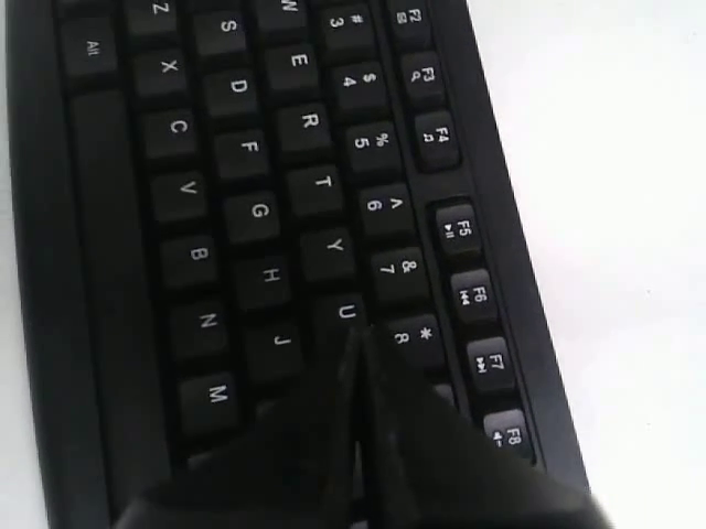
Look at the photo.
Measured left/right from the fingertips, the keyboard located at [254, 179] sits 1 inch left.
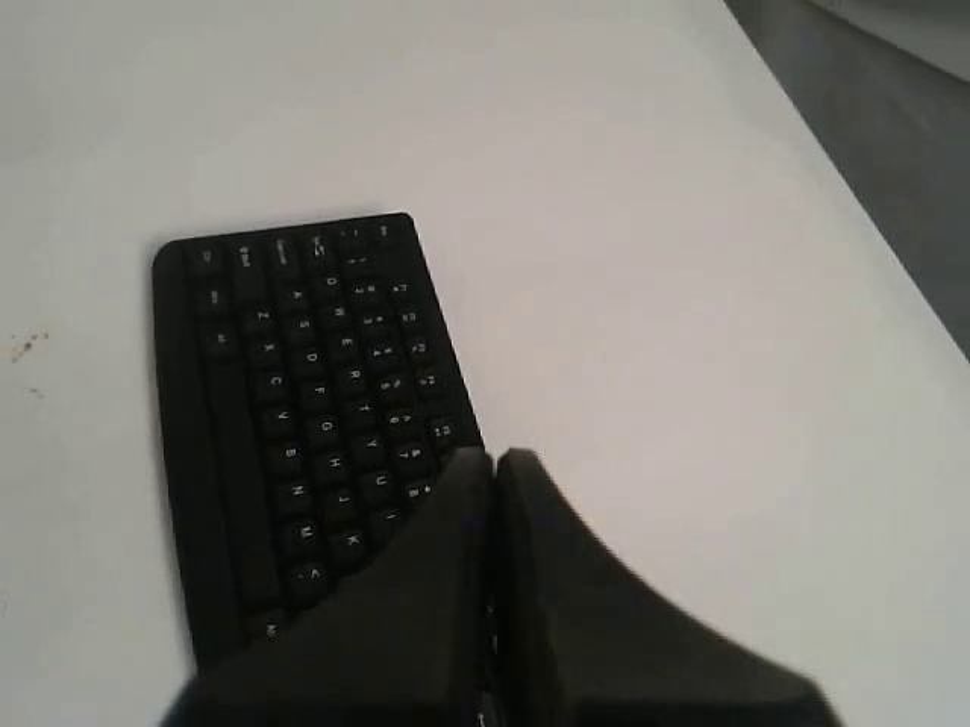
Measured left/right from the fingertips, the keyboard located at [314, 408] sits 3 inches left.
